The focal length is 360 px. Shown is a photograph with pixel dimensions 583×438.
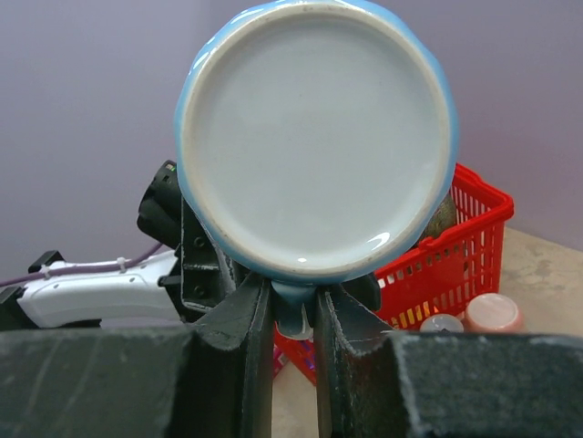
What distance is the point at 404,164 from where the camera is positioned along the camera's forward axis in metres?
0.10

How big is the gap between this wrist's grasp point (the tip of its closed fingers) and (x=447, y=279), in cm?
50.5

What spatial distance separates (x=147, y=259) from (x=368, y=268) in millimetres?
341

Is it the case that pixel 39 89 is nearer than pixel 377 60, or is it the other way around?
pixel 377 60

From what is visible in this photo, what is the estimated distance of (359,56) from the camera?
90 mm

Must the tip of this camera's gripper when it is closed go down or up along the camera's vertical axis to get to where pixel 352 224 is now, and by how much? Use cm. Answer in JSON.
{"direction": "up", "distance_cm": 1.8}

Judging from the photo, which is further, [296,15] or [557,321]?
[557,321]

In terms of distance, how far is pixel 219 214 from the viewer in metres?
0.10

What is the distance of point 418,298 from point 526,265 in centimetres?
29.8

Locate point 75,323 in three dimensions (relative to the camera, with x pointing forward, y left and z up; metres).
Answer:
(0.412, 0.260, -0.115)

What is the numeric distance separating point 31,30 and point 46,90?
0.10 metres

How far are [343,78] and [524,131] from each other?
721 millimetres

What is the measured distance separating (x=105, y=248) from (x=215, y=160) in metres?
0.84

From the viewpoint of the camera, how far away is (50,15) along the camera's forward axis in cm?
61.8

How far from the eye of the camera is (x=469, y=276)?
1.955ft

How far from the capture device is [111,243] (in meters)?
0.82

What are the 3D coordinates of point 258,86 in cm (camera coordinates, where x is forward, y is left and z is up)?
(9.3, 1.1, 3.6)

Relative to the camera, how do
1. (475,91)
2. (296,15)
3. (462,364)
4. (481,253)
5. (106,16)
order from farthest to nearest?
(475,91) > (106,16) > (481,253) > (296,15) > (462,364)

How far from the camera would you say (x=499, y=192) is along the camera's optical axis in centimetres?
55.4

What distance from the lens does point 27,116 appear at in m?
0.67

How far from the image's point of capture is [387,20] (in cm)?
8.8

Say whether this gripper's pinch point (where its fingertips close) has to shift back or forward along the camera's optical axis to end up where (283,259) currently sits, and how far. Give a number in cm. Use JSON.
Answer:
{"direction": "back", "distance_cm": 4.8}

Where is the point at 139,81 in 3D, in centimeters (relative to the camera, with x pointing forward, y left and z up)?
(69.3, 31.0, 27.8)

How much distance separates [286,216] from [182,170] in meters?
0.03

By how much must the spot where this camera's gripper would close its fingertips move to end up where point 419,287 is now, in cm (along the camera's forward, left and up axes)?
(42.8, -19.6, -8.4)

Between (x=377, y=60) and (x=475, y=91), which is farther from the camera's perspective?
(x=475, y=91)

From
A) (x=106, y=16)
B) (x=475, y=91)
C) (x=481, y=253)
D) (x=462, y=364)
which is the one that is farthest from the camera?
(x=475, y=91)
